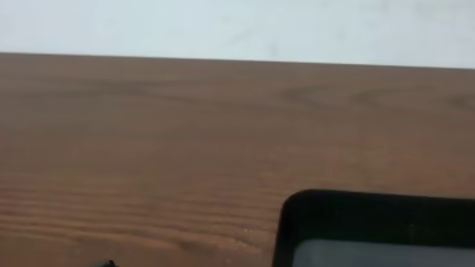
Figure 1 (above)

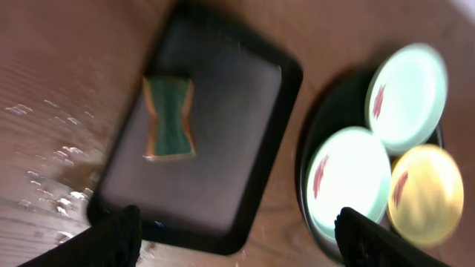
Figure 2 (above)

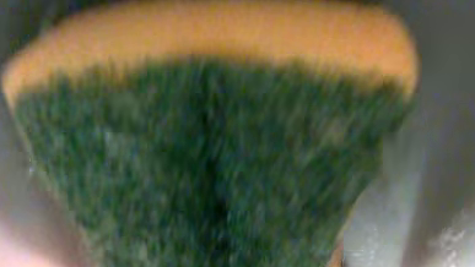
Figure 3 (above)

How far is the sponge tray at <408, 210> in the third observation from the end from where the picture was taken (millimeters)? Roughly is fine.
297
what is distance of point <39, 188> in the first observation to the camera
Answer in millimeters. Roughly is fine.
401
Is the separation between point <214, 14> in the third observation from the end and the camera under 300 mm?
no
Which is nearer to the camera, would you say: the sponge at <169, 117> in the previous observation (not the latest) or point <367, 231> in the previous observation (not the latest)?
point <367, 231> in the previous observation (not the latest)
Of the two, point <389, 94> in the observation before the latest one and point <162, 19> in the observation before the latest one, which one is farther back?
point <389, 94> in the observation before the latest one
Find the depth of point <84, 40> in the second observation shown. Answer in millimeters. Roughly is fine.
262
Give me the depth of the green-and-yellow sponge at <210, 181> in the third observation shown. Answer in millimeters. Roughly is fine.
63
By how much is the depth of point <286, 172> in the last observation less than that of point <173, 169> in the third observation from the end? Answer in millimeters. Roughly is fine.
353
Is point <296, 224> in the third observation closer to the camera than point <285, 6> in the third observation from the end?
yes
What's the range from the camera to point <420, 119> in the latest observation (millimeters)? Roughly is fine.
78
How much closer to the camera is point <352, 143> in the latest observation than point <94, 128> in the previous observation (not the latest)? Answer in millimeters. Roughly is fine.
207
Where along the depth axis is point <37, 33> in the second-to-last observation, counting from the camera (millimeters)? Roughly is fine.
246
